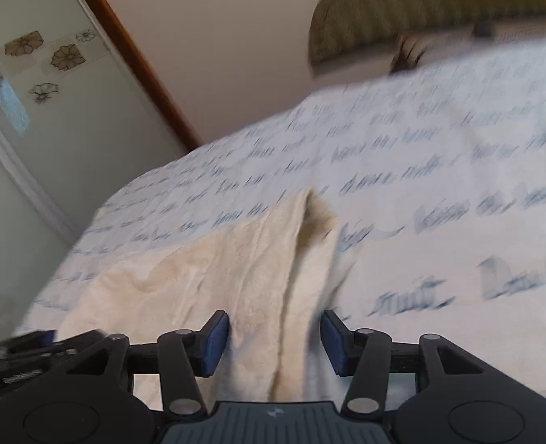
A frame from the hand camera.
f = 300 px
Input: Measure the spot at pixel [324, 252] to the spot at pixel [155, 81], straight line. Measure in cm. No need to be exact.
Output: 159cm.
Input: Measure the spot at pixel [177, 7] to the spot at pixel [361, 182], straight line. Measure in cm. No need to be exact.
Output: 142cm.
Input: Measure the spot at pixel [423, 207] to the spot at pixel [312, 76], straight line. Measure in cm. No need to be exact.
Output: 121cm.
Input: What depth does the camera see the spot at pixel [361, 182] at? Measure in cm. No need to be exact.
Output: 28cm.
